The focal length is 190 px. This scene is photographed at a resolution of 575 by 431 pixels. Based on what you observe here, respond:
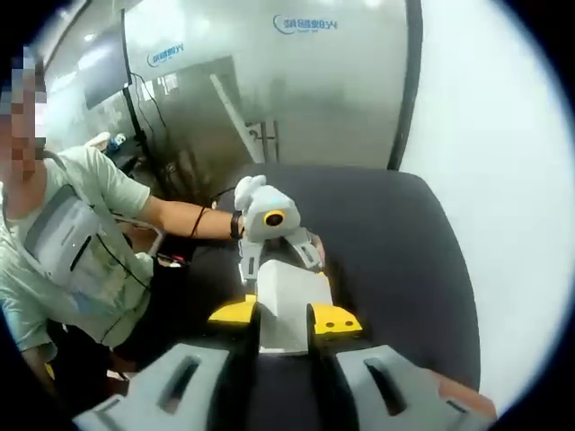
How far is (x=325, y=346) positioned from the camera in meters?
0.065

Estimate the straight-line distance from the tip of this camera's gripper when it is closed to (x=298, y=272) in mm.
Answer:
47

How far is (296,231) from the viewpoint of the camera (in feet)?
0.899

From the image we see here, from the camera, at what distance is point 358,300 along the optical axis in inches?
12.20

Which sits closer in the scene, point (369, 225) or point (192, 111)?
point (369, 225)

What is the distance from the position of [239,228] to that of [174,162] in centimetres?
97.7

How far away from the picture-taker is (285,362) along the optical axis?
9.45 inches

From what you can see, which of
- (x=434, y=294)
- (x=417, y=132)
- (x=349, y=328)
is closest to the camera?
(x=349, y=328)

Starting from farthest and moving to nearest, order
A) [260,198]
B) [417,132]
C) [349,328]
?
[417,132]
[260,198]
[349,328]

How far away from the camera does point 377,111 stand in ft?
2.226

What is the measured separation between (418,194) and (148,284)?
2.875 ft

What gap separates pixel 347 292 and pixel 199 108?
97.1 cm

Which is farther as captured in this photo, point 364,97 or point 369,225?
point 364,97

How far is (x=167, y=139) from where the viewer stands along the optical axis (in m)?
0.895

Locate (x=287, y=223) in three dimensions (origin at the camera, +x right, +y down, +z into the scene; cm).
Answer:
(0.2, 1.1, 24.8)

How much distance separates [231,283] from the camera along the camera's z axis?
1.140 ft

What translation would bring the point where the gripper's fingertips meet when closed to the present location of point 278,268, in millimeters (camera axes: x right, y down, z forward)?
(-19, -6, 42)

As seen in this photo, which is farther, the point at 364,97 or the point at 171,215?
the point at 364,97

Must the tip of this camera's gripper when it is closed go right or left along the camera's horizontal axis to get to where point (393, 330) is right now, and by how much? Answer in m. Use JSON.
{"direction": "right", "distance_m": 0.183}

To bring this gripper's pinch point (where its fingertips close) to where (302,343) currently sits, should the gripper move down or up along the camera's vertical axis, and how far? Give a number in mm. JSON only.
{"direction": "down", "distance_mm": 41}

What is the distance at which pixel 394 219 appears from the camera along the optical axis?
44.2 cm

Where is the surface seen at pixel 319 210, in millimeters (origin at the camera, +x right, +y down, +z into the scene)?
(84, -10, 476)

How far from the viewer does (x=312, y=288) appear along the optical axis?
0.538ft

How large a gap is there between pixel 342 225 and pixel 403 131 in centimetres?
62.8

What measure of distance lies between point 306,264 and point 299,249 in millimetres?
26

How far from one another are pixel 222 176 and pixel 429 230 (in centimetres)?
106.5

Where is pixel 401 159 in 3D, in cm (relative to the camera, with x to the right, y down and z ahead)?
(56.3, -27.0, 77.9)
